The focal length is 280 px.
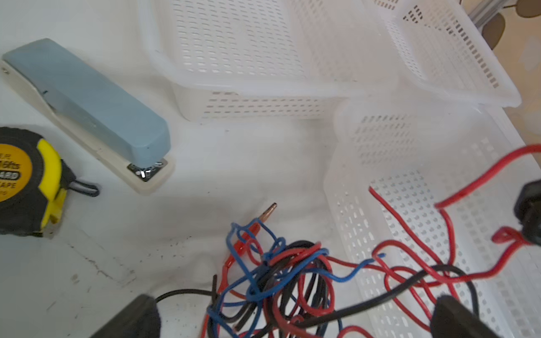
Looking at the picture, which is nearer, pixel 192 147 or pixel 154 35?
pixel 154 35

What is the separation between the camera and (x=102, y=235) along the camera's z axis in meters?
0.243

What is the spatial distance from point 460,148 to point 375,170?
0.455 ft

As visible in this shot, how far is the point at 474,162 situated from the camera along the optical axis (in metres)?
0.364

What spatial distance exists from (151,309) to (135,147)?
14.5 centimetres

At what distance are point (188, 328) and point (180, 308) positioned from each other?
15mm

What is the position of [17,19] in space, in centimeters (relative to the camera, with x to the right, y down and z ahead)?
(-25.3, -14.2, 30.1)

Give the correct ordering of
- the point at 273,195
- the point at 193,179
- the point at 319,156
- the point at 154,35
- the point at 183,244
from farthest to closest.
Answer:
1. the point at 319,156
2. the point at 273,195
3. the point at 193,179
4. the point at 183,244
5. the point at 154,35

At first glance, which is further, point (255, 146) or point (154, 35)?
point (255, 146)

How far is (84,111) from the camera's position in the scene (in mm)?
222

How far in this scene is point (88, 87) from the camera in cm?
23.0

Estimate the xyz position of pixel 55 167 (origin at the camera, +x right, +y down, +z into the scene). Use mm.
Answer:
(-156, -2, 222)

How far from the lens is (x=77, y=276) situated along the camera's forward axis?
8.93 inches

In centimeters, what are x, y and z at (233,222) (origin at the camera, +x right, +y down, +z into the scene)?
(-3.5, 4.8, 28.1)

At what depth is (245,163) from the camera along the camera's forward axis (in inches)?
12.37

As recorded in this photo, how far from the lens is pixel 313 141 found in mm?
360

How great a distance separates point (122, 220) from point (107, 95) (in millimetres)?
97

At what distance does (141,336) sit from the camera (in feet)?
0.302

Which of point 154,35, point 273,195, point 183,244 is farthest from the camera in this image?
point 273,195

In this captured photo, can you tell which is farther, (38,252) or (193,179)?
(193,179)

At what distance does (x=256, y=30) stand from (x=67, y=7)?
8.74 inches

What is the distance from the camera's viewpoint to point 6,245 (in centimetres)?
22.2

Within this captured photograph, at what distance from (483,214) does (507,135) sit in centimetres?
10.3
